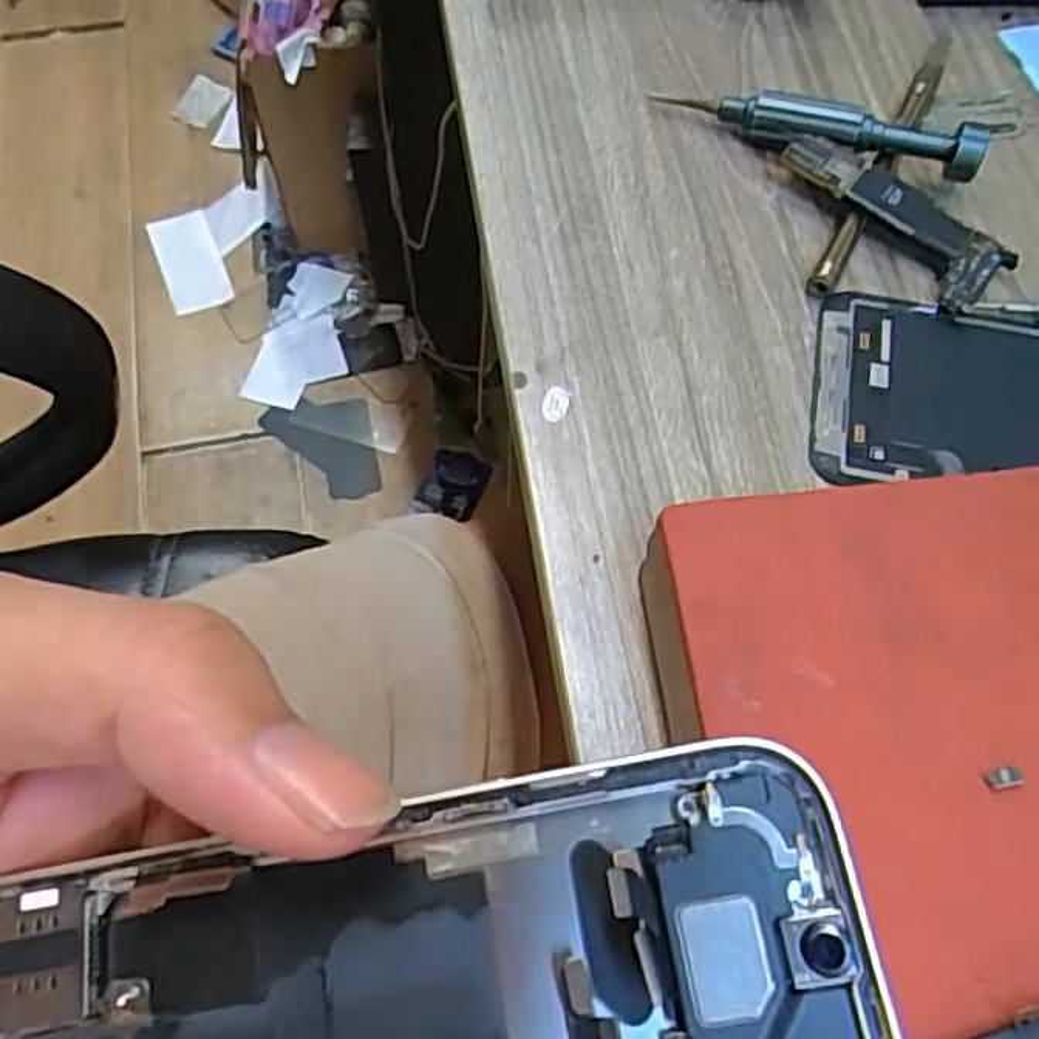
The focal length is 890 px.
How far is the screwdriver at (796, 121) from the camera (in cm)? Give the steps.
Opposite edges: (650, 98), (987, 154)
Actual size parallel to the image plane: about 11.1 cm
Size in pixels = sqrt((987 - 650)^2 + (154 - 98)^2) = 342 px
Distance from the camera = focal length * actual size / size in pixels = 890 * 11.1 / 342 = 28.9 cm
